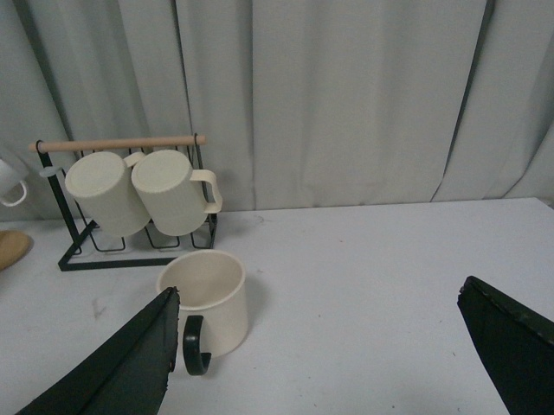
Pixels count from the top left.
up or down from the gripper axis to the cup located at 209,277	down
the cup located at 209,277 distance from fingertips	34 centimeters
